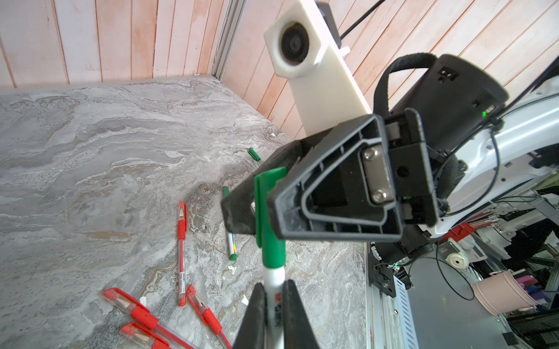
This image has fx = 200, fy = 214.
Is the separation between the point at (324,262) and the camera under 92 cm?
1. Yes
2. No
1
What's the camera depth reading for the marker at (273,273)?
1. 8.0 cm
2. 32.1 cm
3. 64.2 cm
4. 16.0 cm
1
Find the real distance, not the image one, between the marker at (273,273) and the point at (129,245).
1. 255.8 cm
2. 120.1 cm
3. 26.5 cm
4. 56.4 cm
3
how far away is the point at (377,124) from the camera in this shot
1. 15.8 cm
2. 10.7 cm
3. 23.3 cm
2
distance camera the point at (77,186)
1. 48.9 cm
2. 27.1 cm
2
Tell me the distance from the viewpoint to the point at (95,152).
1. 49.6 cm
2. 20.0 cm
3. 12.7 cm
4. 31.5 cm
4
